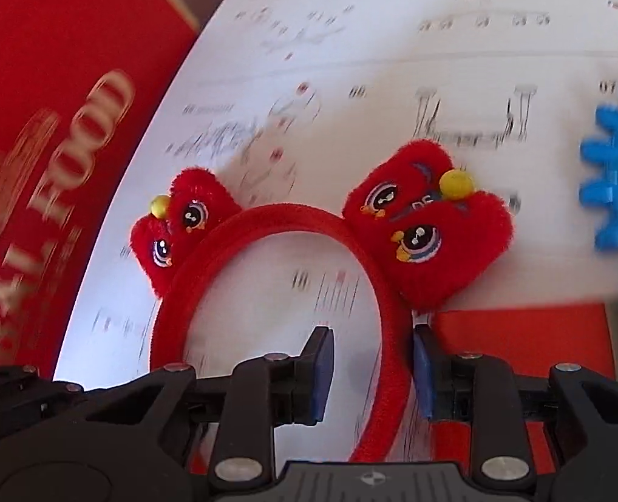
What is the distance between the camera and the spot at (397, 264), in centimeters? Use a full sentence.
The spot at (397, 264) has a depth from the camera of 14.9 cm.
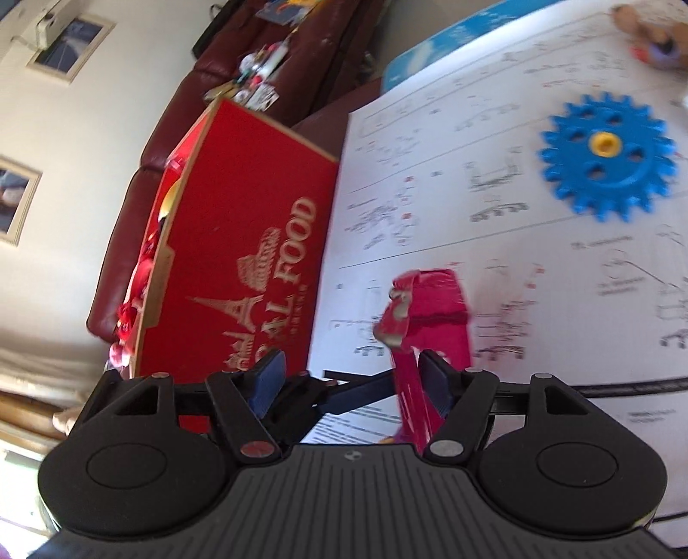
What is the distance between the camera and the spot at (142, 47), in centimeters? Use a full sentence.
The spot at (142, 47) has a depth from the camera of 141.1 cm.
